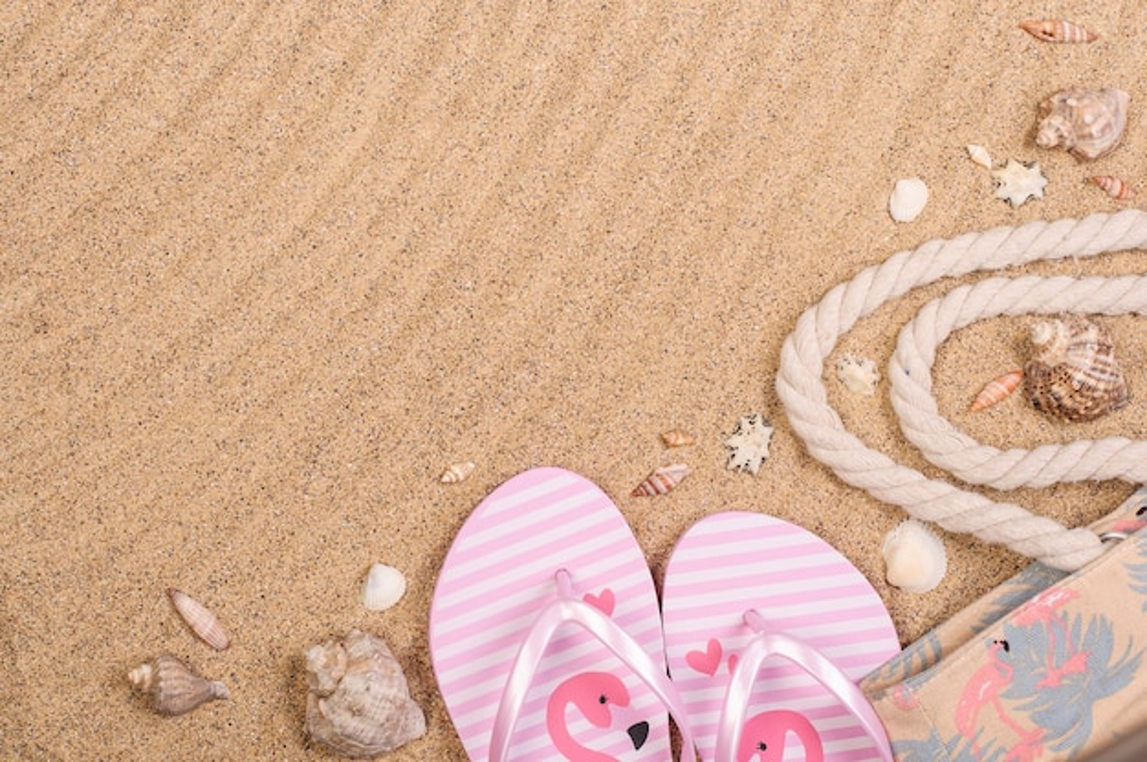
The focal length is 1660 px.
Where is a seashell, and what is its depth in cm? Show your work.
Pixel: (360, 696)
Endpoints: (325, 643), (393, 750)
Size in the image = sqrt((393 - 325)^2 + (750 - 643)^2) = 127 px
True size: about 5.1 cm
Distance from the camera = focal length * true size / size in the image = 1660 * 5.1 / 127 = 66.7 cm
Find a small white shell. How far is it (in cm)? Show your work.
Pixel: (915, 557)
Endpoints: (904, 521), (924, 592)
Size in the image = sqrt((924 - 904)^2 + (592 - 521)^2) = 74 px
True size: about 3.1 cm
Distance from the camera = focal length * true size / size in the image = 1660 * 3.1 / 74 = 69.5 cm
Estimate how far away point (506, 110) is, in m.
0.71
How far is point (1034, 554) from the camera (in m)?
0.68
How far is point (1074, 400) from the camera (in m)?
0.69
